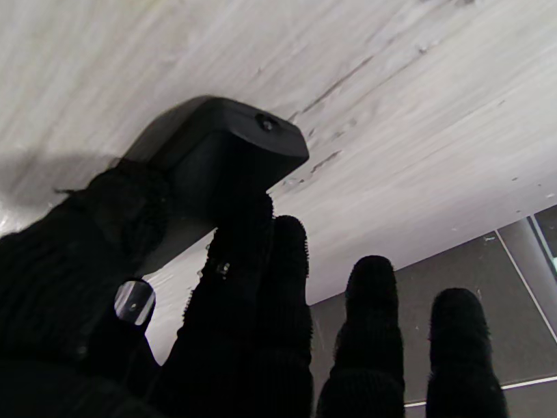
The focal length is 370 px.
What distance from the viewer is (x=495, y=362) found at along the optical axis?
411 mm

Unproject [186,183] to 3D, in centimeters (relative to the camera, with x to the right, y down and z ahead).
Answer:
(-2.6, -0.7, 10.2)

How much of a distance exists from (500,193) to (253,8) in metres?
0.248

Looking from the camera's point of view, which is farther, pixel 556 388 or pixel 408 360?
pixel 408 360

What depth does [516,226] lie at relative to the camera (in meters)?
0.413

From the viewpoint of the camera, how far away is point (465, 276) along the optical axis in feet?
1.433

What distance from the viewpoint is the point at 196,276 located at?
0.766 feet

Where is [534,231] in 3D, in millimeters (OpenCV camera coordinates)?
(264, 23, 405)

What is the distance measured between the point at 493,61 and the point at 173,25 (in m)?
0.096

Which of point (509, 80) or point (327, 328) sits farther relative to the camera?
point (327, 328)

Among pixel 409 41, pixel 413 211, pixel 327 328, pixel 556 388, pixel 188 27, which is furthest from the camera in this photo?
pixel 327 328

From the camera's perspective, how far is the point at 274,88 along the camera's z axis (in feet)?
0.317

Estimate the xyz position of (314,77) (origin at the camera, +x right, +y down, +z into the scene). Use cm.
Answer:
(0.9, -3.4, 9.6)

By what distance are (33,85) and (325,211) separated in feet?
0.458

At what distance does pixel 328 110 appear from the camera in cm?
11.2

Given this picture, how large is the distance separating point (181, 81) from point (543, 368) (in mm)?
456

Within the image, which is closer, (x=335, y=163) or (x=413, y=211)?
(x=335, y=163)

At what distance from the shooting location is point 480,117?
148 millimetres

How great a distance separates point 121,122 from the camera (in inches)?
3.46

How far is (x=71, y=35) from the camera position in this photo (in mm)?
64

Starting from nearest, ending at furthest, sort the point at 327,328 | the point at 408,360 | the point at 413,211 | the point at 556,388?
the point at 413,211 → the point at 556,388 → the point at 408,360 → the point at 327,328

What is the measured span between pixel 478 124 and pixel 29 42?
15.2 cm

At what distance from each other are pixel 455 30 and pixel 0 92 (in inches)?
4.18
